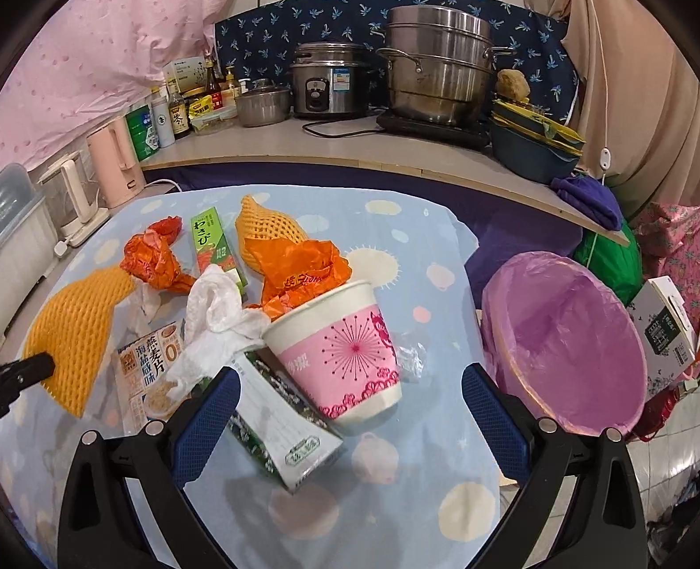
Question: Between the paper cup at (337,349) and pixel (488,362), what's the distance in cm? Return JSON.
Answer: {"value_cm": 15.4}

Question: The paper cup at (337,349) is less than 10cm from camera, true? Return JSON.
Answer: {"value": false}

Question: How far do you reckon pixel (346,177) is from pixel (320,434) in cm? Return JSON.
Answer: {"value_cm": 45.3}

Question: Which is further off, pixel (504,111) or pixel (447,514)? Return JSON.
Answer: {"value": "pixel (504,111)"}

Question: I'd like to know the distance between pixel (395,519) and pixel (421,261). (Unit: cm) Return JSON.
Answer: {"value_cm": 26.6}

Question: What's the distance to pixel (395,519) from the camera position in cm? Return JSON.
Answer: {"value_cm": 13.5}

